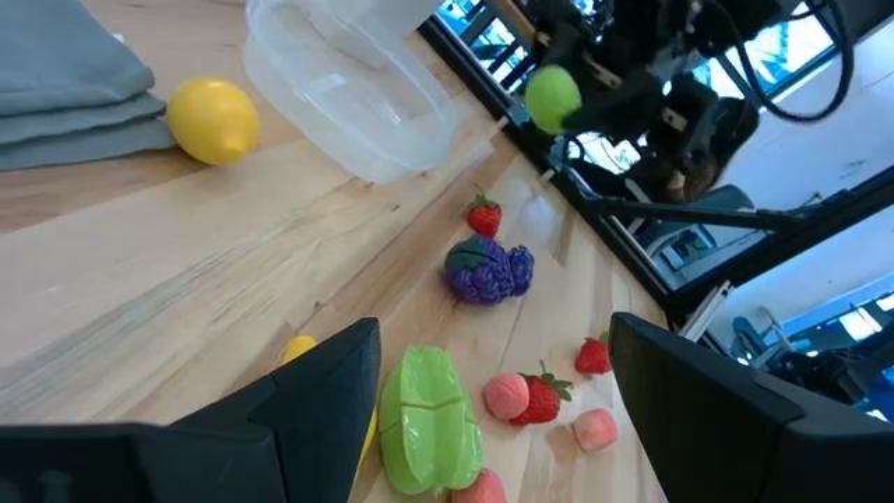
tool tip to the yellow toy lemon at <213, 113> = 20 centimeters
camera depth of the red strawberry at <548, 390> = 31 centimeters
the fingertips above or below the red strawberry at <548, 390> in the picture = above
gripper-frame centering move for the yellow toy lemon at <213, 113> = 13 centimeters left, 5 centimeters up
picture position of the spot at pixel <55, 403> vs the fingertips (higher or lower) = lower
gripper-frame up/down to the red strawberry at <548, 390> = 14 centimeters down
